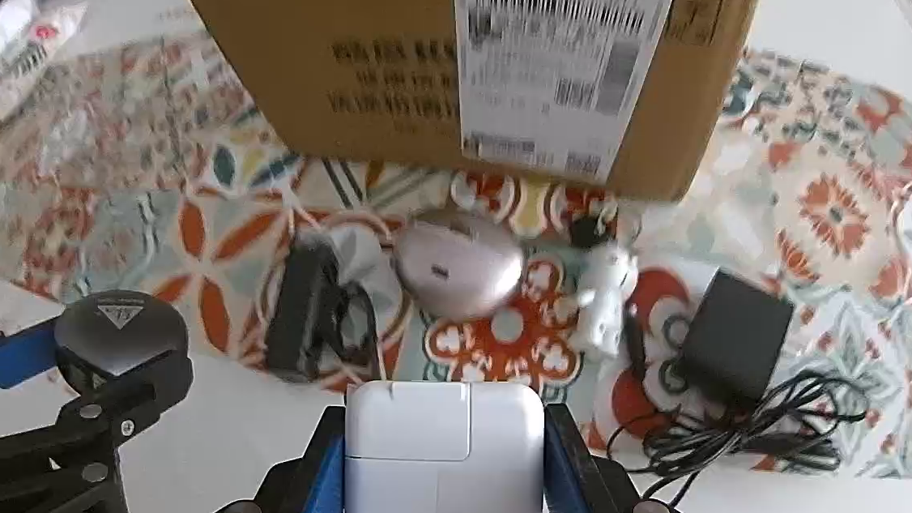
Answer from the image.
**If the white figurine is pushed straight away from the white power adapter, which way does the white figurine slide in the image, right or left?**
right

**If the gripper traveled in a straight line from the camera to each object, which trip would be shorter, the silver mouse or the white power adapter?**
the white power adapter

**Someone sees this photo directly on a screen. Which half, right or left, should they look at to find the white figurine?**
right

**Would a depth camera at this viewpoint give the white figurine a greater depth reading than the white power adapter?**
yes

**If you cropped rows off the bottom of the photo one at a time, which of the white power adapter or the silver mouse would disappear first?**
the white power adapter

